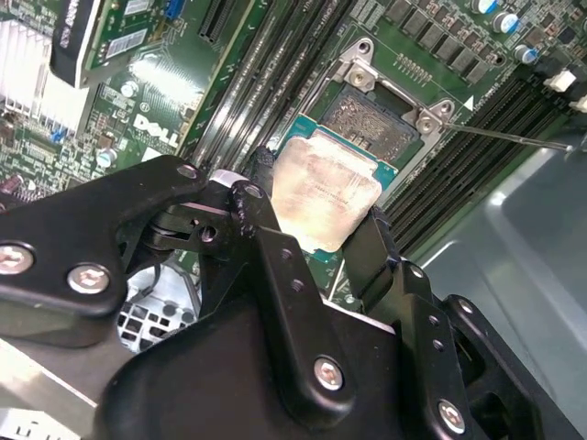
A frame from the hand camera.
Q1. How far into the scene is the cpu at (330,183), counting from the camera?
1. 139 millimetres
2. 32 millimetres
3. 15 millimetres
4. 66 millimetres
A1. 1

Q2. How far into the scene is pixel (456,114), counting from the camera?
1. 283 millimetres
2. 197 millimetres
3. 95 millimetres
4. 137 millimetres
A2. 2

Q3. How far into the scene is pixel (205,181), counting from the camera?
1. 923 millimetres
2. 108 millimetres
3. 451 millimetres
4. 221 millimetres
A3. 2

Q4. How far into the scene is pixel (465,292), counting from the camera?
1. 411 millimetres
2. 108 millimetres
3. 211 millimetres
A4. 3

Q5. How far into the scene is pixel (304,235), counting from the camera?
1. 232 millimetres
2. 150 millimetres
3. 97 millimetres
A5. 2

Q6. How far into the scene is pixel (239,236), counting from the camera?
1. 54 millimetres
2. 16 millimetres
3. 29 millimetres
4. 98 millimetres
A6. 4

